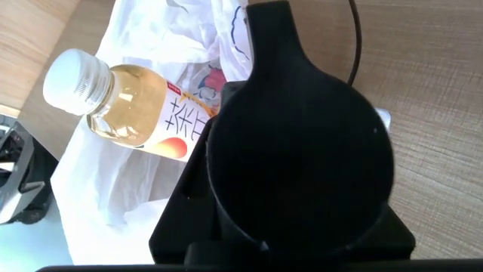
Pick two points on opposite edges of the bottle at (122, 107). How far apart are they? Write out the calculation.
True size ~ 6.1 cm
Opposite edges: (107, 138), (143, 67)
Size in pixels = sqrt((143 - 107)**2 + (138 - 67)**2) = 80 px
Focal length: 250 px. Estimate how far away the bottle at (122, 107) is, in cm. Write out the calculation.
Distance from the camera = focal length * true size / size in pixels = 250 * 6.1 / 80 = 19.1 cm
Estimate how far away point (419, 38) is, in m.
0.24
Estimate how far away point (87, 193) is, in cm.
31.0
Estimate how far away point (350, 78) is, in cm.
25.4
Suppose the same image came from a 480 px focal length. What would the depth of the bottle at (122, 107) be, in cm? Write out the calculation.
Distance from the camera = focal length * true size / size in pixels = 480 * 6.1 / 80 = 36.6 cm
